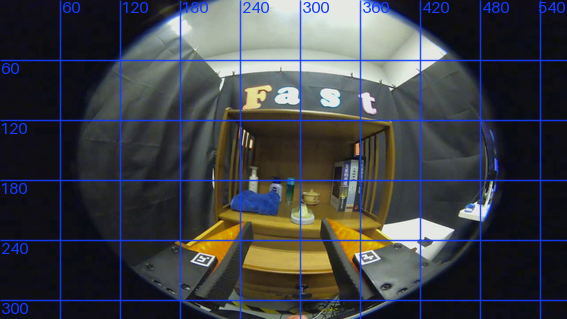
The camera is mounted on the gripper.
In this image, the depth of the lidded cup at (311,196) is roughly 26in.
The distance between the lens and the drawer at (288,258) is 14in.
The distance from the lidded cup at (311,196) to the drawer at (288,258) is 15in.
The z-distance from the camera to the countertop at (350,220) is 18in.
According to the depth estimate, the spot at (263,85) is 55in from the camera.
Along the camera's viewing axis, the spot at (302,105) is 52in out.
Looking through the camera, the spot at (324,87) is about 52in away.
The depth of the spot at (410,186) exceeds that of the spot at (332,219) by 21in.
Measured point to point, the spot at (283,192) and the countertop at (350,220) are 16in apart.
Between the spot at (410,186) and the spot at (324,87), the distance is 58in.
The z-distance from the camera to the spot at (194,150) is 41in.
